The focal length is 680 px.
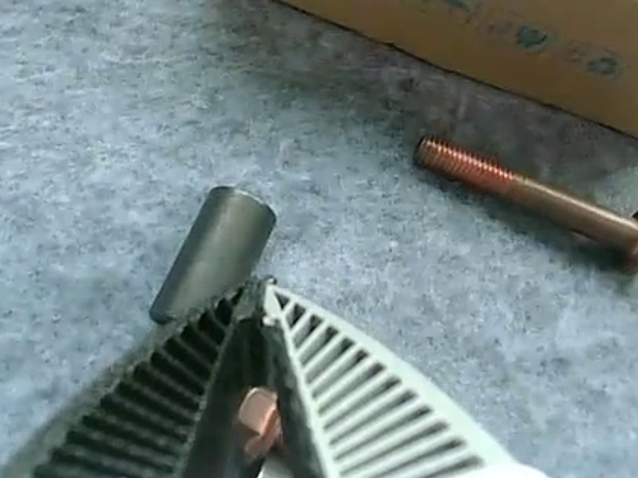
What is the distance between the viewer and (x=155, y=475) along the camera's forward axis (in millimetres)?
86

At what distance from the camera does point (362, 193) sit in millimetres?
184

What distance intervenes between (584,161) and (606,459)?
8.3cm

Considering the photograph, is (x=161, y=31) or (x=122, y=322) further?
(x=161, y=31)

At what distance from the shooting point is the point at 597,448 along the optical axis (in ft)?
0.581

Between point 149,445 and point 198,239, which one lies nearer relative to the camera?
point 149,445

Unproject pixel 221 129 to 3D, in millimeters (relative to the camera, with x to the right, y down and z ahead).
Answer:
(-26, -29, 181)

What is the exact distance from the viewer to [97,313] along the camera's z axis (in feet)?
0.523

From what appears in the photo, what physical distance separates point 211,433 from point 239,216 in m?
0.067

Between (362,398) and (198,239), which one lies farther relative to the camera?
(198,239)

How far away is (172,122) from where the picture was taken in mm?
178

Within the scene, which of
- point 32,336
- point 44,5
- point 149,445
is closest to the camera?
point 149,445

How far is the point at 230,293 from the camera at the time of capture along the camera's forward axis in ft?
0.410

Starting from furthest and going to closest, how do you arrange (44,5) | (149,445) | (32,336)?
(44,5) → (32,336) → (149,445)

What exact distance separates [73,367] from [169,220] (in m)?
0.040

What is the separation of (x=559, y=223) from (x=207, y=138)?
10.1 centimetres

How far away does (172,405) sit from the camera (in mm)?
97

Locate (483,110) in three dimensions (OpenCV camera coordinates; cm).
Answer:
(4.9, -3.8, 20.2)

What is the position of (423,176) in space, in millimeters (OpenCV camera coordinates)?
(29, -17, 190)

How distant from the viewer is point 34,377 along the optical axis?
0.500 feet

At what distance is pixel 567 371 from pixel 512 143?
2.57 inches

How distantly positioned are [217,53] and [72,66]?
39 millimetres

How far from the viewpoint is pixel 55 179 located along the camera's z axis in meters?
0.167
